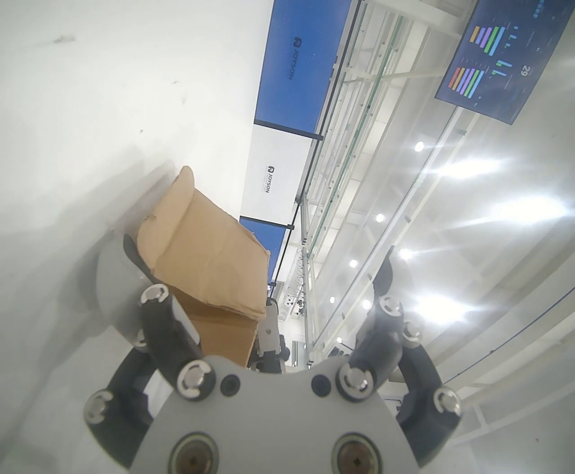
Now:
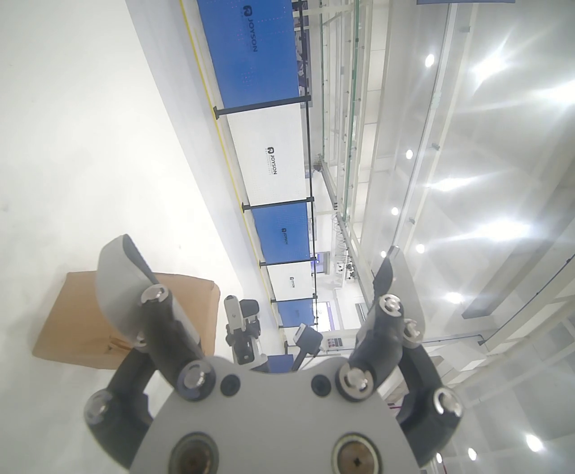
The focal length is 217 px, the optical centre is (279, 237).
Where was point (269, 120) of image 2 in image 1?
[278, 143]
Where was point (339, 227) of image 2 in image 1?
[302, 262]
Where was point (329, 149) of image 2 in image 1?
[314, 189]
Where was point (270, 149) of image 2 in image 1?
[271, 168]
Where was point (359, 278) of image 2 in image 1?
[306, 316]
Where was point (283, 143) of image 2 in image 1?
[284, 167]
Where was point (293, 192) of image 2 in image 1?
[276, 214]
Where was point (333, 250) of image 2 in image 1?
[287, 282]
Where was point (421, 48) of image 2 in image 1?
[415, 134]
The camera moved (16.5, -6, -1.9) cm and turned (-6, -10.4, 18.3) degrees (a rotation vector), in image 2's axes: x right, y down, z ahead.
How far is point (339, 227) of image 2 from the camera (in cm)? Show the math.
Same point in image 1: (302, 262)
Lens distortion: small
Corrected for the turn = (302, 262) rotated by (6, 10.4, -18.3) degrees = (346, 225)
Parallax in x = 346 - 339 = 7 px, too small to triangulate
Estimated depth ≈ 725.4 cm
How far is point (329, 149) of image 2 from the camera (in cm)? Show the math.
Same point in image 1: (314, 189)
Lens distortion: small
Corrected for the turn = (314, 189) rotated by (6, 10.4, -18.3) degrees = (335, 146)
Parallax in x = 335 - 329 = 6 px, too small to triangulate
Estimated depth ≈ 642.1 cm
